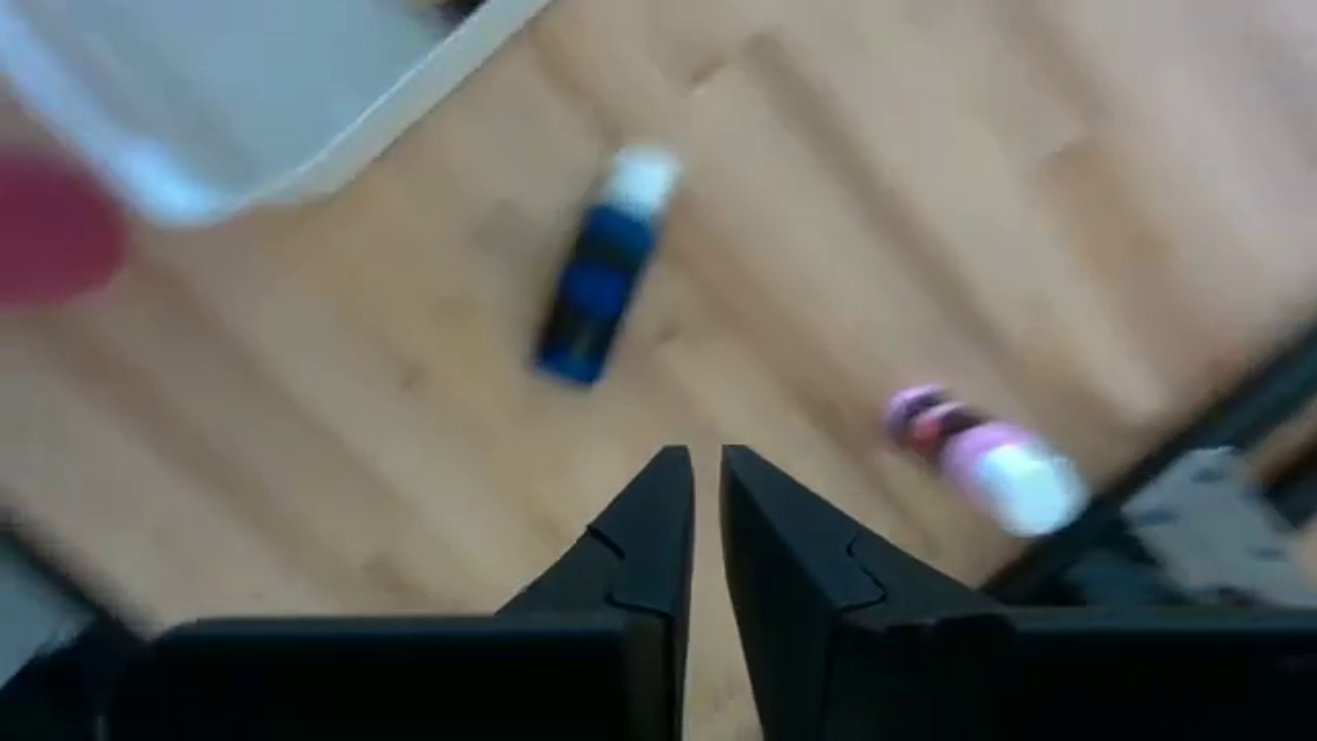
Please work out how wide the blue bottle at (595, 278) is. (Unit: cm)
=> 3.0 cm
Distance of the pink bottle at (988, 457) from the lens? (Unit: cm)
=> 24.0 cm
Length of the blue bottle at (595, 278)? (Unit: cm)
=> 9.9 cm
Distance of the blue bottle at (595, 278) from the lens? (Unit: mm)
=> 272 mm
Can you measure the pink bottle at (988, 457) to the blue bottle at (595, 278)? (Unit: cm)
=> 16.3 cm
